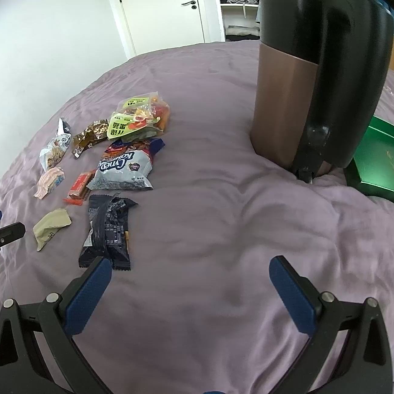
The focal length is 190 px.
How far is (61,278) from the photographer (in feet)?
0.447

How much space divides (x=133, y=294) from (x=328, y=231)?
0.186 meters

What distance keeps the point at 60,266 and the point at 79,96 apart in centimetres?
64.3

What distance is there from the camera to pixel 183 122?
27.6cm

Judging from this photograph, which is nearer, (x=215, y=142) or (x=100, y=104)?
(x=215, y=142)

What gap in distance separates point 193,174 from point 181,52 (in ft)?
2.607

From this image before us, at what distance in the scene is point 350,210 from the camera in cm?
15.4

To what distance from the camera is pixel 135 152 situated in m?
0.193

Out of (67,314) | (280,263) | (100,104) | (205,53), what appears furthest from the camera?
(205,53)

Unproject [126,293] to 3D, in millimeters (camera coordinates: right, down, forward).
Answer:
(-57, 77, 129)

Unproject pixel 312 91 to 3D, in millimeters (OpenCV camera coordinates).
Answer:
(103, -95, 124)

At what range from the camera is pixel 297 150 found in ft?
0.594

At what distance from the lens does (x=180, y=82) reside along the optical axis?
38.8cm

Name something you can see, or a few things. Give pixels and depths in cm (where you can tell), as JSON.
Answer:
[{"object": "dark blue packet", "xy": [109, 231], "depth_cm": 14.3}, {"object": "green tray", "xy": [393, 166]}]

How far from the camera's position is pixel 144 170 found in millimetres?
200

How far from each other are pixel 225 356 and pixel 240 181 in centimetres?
16.6

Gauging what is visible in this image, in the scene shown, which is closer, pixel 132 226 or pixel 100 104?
pixel 132 226

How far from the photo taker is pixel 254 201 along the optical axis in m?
0.180
